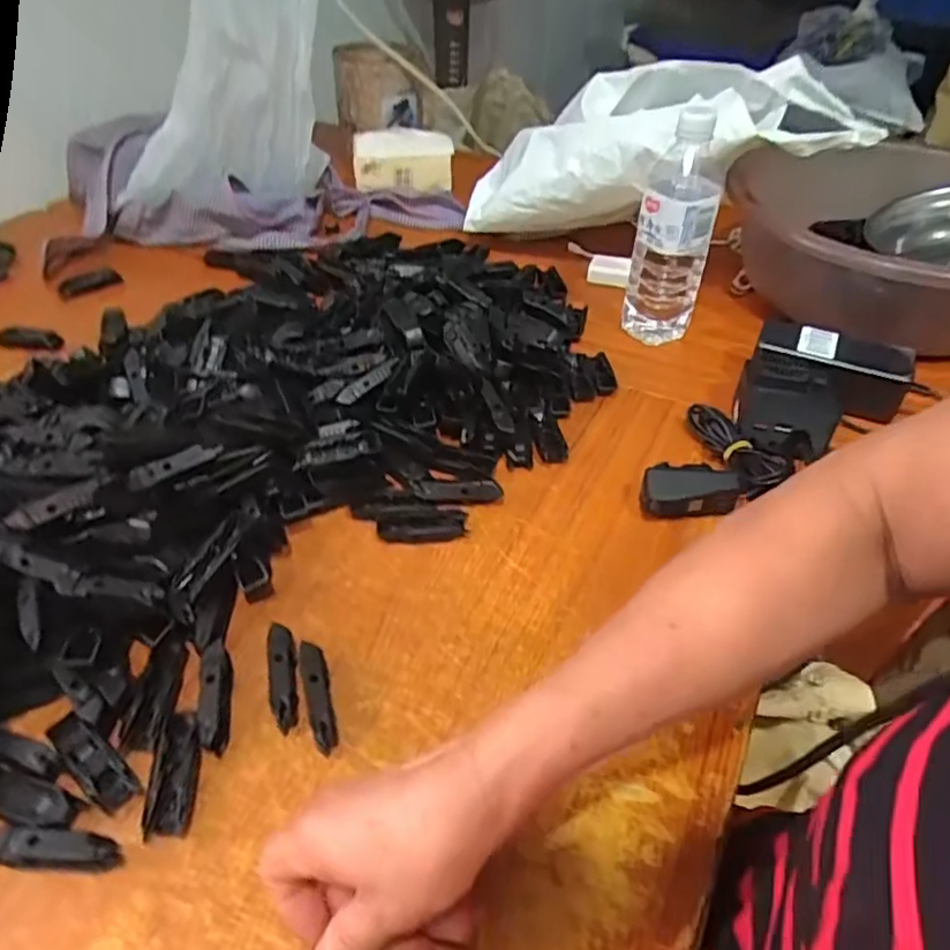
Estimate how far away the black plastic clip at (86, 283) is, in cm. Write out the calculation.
Edges: (58, 292), (120, 274)
True size ≈ 7.0 cm
Size in pixels = √((120 - 58)² + (292 - 274)²) = 65 px
Focal length ≈ 680 px
Distance = focal length × true size / size in pixels = 680 × 7.0 / 65 = 73.2 cm
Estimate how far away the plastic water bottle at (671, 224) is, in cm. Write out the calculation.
Edges: (701, 105), (645, 345)
True size ≈ 23.4 cm
Size in pixels = √((701 - 645)² + (345 - 105)²) = 246 px
Distance = focal length × true size / size in pixels = 680 × 23.4 / 246 = 64.7 cm
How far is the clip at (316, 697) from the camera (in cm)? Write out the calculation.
Edges: (308, 641), (330, 754)
True size ≈ 6.7 cm
Size in pixels = √((330 - 308)² + (754 - 641)²) = 115 px
Distance = focal length × true size / size in pixels = 680 × 6.7 / 115 = 39.6 cm
